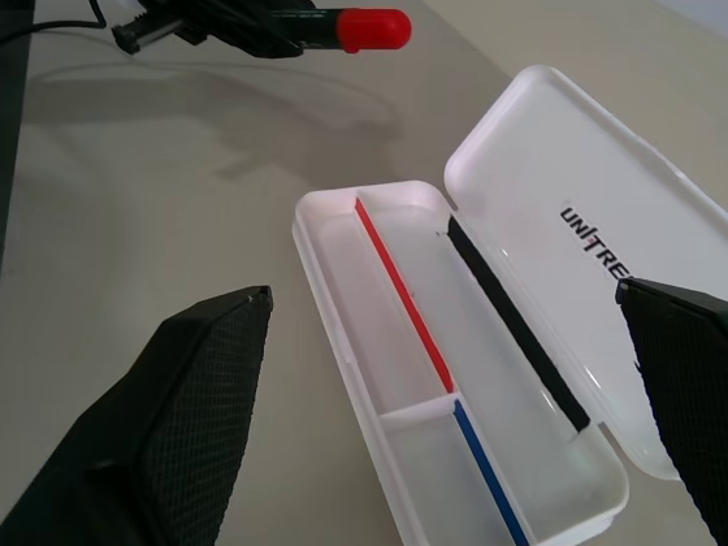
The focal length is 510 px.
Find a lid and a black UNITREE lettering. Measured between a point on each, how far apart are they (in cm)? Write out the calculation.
Lid: pixel (572, 207), depth ≈ 24.9 cm
Black UNITREE lettering: pixel (584, 232), depth ≈ 24.3 cm
Difference across the image ≈ 1.3 cm
Depth difference = 24.9 - 24.3 = 0.6 cm
Total distance = sqrt(difference across the image^2 + depth difference^2) = sqrt(1.3^2 + 0.6^2) = 1.4 cm
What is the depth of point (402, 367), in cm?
24.4
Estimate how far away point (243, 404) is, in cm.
8.6
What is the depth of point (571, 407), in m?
0.233
